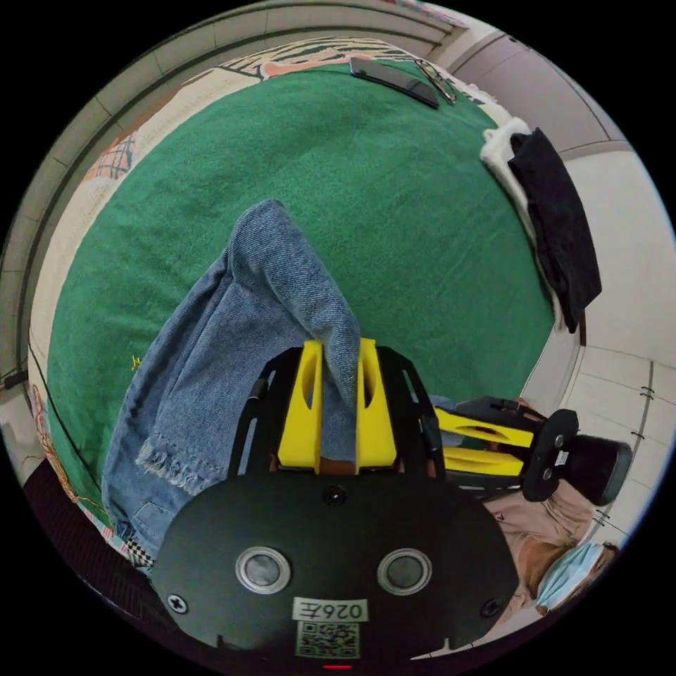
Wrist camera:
I want to know how far pixel (x=195, y=197) is from the camera.
Answer:
Around 0.110 m.
How distant is pixel (x=195, y=197) from pixel (x=471, y=189)?
Answer:
Around 0.298 m.
pixel (x=196, y=386) vs pixel (x=499, y=348), which is further away
Answer:
Pixel (x=499, y=348).
Need the farther of pixel (x=394, y=212) and pixel (x=176, y=272) from the camera.
Answer:
Pixel (x=394, y=212).
At what distance from the camera does pixel (x=471, y=189) appear?
Answer:
Around 0.168 m.
Distance of pixel (x=188, y=217) from the lens?
Answer:
Around 0.112 m.
